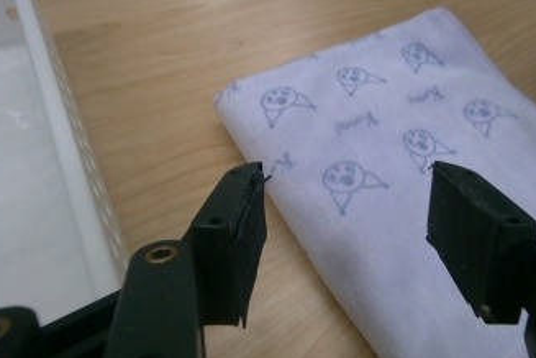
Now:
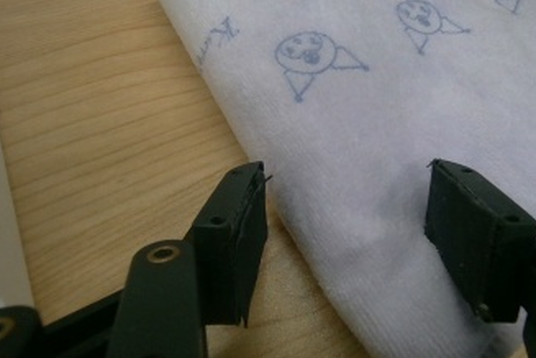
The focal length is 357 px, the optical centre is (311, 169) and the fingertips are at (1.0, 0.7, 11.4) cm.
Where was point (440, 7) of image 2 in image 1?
[433, 133]
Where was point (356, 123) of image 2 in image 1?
[383, 225]
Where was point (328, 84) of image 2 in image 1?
[361, 199]
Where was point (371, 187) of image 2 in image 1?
[394, 274]
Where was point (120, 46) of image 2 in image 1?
[197, 163]
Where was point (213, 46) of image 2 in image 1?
[277, 173]
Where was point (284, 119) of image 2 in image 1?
[334, 227]
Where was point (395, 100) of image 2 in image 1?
[408, 208]
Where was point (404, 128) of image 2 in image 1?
[414, 227]
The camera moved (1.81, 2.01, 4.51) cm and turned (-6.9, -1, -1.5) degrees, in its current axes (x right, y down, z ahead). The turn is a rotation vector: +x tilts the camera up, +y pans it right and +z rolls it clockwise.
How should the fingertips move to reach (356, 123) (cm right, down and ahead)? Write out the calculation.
Same point in image 1: (383, 225)
Lens distortion: small
With the camera's turn undone = (383, 225) rotated by (6.9, 1, 1.5) degrees = (388, 184)
Parallax in y = 184 - 123 = 61 px
Pixels from centre = 184 - 169 = 15 px
Depth = (focal length · move down - pixels from centre · move ahead) / parallax = (357 · 2.01 - 15 · 4.51) / 61 = (717.57 - 67.65) / 61 = 649.92 / 61 = 10.7 cm
Right of the camera = (x - centre x) · depth / focal length = (356 - 311) · 10.7 / 357 = 1.3 cm
Down from the camera = (y - centre y) · depth / focal length = (123 - 169) · 10.7 / 357 = -1.4 cm
From the fingertips = (right, down, depth) - fingertips = (1.3, -1.4, 10.7) - (1.0, 0.7, 11.4) = (0.3, -2.1, -0.7) cm
Is that point where the fingertips would close? no
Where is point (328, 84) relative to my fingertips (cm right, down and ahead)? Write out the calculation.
Same point in image 1: (361, 199)
Lens distortion: small
With the camera's turn undone = (361, 199) rotated by (6.9, 1, 1.5) degrees = (367, 157)
Parallax in y = 157 - 84 = 73 px
Pixels from centre = 157 - 169 = -12 px
Depth = (focal length · move down - pixels from centre · move ahead) / parallax = (357 · 2.01 - (-12) · 4.51) / 73 = (717.57 - (-54.12)) / 73 = 771.69 / 73 = 10.6 cm
Right of the camera = (x - centre x) · depth / focal length = (328 - 311) · 10.6 / 357 = 0.5 cm
Down from the camera = (y - centre y) · depth / focal length = (84 - 169) · 10.6 / 357 = -2.5 cm
From the fingertips = (right, down, depth) - fingertips = (0.5, -2.5, 10.6) - (1.0, 0.7, 11.4) = (-0.5, -3.2, -0.8) cm
Is that point where the fingertips would close? no
